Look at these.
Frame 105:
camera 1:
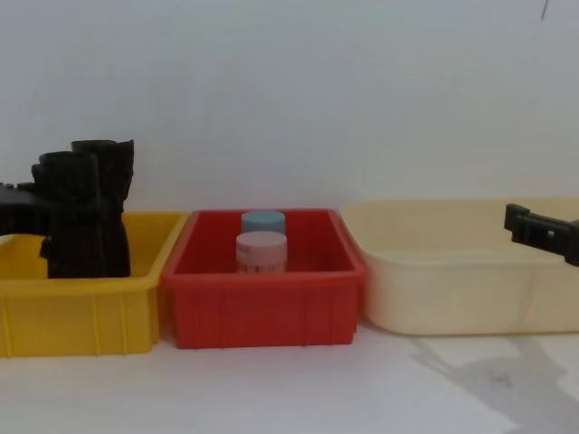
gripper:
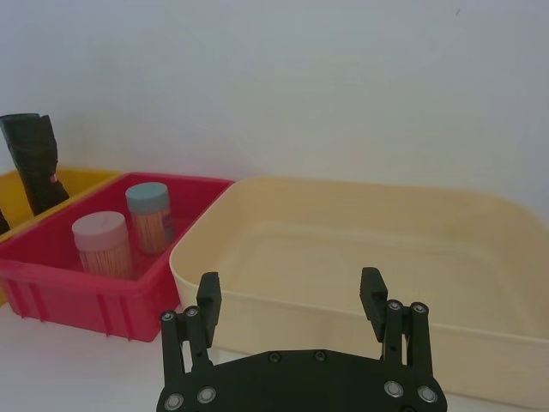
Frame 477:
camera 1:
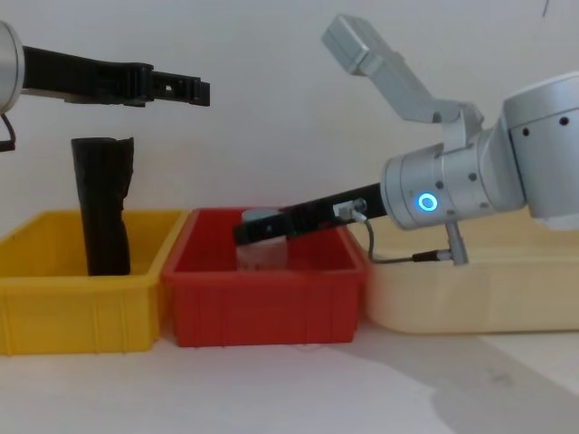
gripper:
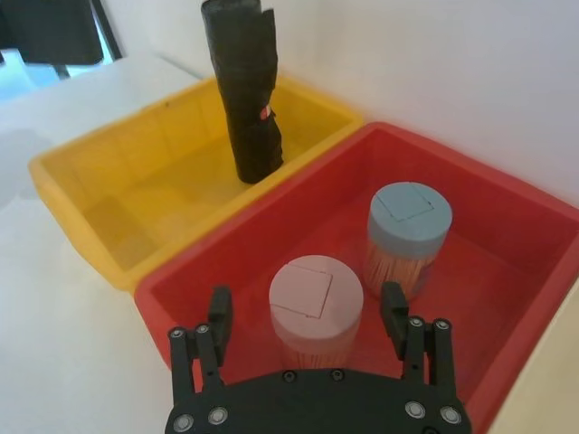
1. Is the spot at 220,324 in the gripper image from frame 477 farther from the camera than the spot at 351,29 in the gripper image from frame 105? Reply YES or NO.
NO.
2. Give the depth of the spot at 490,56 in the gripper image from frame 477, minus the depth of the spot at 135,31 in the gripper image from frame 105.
-7.6 inches.
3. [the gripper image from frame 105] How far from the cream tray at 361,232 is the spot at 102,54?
16.6 inches.
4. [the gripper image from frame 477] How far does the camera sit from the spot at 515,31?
8.6 inches.
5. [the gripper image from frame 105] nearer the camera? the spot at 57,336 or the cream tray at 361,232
The spot at 57,336.
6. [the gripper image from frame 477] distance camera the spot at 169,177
15.5 inches.
